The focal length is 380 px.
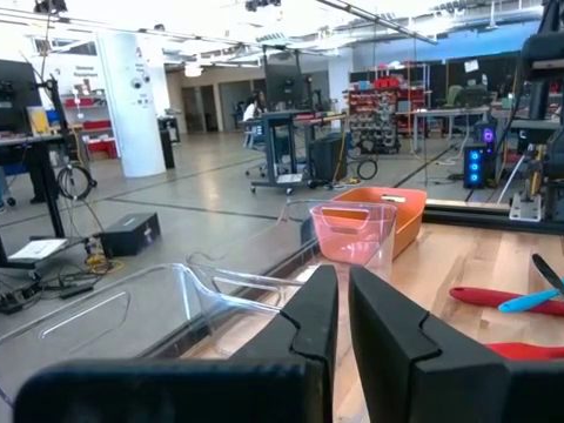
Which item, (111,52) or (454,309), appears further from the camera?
(111,52)

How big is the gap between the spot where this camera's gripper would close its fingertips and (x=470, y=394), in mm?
68

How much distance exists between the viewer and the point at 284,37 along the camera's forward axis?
172.52 inches

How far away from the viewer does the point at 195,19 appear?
425.6 cm

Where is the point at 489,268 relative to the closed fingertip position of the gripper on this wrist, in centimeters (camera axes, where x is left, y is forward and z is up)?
(-21.6, 30.3, -4.4)

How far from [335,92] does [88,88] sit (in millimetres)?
2801

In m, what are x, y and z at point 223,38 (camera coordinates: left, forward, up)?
(0.652, 4.365, 1.965)

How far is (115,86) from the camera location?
3.935 meters

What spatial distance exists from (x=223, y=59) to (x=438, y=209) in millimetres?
4446

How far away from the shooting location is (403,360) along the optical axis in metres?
0.061

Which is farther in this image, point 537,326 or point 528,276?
point 528,276

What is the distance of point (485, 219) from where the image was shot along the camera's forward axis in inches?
20.44

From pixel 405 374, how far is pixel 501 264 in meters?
0.424

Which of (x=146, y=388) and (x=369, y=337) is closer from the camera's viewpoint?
(x=146, y=388)

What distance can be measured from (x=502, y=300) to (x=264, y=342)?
36.2 cm

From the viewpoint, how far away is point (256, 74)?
4647 millimetres

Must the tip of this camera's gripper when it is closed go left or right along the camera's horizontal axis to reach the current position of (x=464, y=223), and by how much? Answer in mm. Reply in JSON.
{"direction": "right", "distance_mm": 250}

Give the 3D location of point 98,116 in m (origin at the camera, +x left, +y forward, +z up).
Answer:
(2.118, 4.537, 1.094)

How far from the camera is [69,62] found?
427.8 cm

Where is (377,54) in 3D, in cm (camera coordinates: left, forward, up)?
(-110.5, 431.4, 180.6)

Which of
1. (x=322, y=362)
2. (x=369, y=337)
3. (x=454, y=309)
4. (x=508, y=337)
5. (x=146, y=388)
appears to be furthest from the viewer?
(x=454, y=309)

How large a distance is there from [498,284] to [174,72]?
4888 millimetres

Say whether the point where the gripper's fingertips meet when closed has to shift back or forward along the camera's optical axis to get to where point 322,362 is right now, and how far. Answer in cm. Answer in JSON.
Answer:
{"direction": "back", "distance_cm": 5.2}

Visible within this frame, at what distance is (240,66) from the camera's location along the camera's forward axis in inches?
181.95

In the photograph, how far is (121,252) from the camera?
2522mm

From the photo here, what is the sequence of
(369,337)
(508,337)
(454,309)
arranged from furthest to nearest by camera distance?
(454,309) → (508,337) → (369,337)

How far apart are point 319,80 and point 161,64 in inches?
72.31
